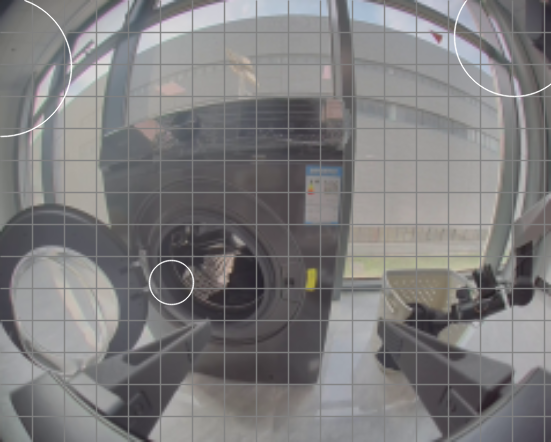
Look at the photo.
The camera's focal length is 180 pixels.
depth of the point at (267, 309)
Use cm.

39.7

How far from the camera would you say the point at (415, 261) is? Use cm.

93.3

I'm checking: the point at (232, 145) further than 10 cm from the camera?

yes

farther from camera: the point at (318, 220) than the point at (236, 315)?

no

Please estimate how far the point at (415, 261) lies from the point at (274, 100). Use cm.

122.2

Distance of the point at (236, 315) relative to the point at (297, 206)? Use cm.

35.9

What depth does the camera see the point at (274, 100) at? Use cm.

28.7

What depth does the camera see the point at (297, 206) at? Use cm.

32.5

